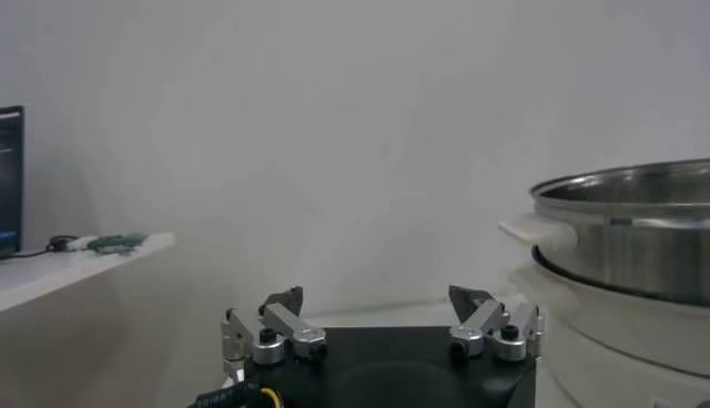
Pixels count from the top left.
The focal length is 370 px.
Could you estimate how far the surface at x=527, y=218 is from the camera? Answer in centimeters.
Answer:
From where the picture was taken, the surface at x=527, y=218 is about 37.0 cm away.
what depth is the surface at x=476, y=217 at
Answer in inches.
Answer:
The distance from the camera to the surface at x=476, y=217 is 25.7 in.
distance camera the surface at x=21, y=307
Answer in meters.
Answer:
The surface at x=21, y=307 lies at roughly 0.758 m from the camera.
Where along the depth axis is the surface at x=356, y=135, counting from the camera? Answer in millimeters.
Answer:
From the lens, the surface at x=356, y=135 is about 645 mm away.
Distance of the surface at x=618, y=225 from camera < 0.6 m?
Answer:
Yes
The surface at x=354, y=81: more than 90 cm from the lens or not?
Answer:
No
